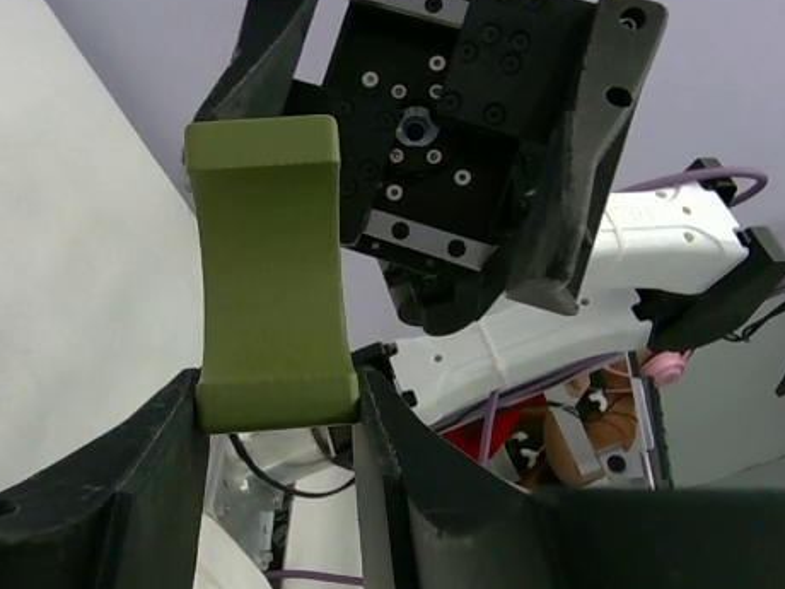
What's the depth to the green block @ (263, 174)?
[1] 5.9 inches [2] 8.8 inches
[1]

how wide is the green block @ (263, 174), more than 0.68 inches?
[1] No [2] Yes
[2]

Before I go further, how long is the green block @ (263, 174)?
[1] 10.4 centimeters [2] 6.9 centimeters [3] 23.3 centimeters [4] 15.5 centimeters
[2]

